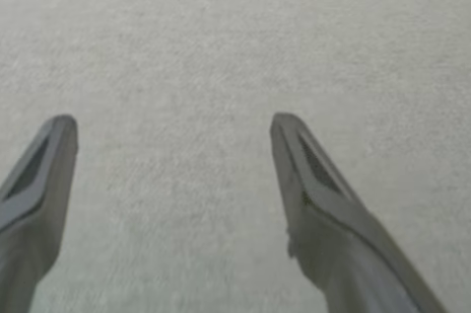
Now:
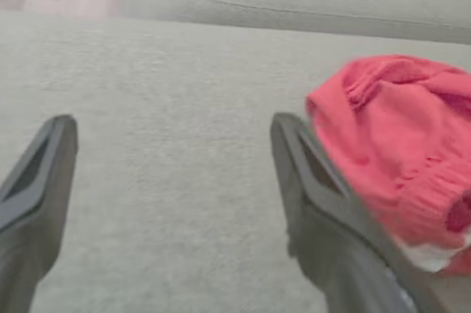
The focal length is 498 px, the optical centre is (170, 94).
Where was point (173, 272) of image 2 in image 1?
[223, 135]
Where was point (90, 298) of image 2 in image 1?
[148, 155]
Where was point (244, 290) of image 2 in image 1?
hidden
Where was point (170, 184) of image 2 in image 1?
[214, 67]
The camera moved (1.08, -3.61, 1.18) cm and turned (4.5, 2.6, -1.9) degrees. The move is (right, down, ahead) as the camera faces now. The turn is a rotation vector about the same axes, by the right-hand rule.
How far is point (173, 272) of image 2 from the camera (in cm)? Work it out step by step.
Same point in image 1: (223, 135)
Lens distortion: small
With the camera's turn undone = (223, 135) rotated by (-4.5, -2.6, 1.9) degrees = (199, 176)
Parallax in y = 176 - 272 = -96 px
Pixels from centre = 176 - 94 = 82 px
Depth = (focal length * move down - pixels from centre * move ahead) / parallax = (498 * (-3.61) - 82 * 1.18) / (-96) = (-1797.78 - 96.76) / (-96) = -1894.54 / (-96) = 19.7 cm
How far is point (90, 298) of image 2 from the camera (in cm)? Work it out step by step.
Same point in image 1: (148, 155)
Lens distortion: small
With the camera's turn undone = (148, 155) rotated by (-4.5, -2.6, 1.9) degrees = (122, 194)
Parallax in y = 194 - 298 = -104 px
Pixels from centre = 194 - 94 = 100 px
Depth = (focal length * move down - pixels from centre * move ahead) / parallax = (498 * (-3.61) - 100 * 1.18) / (-104) = (-1797.78 - 118) / (-104) = -1915.78 / (-104) = 18.4 cm
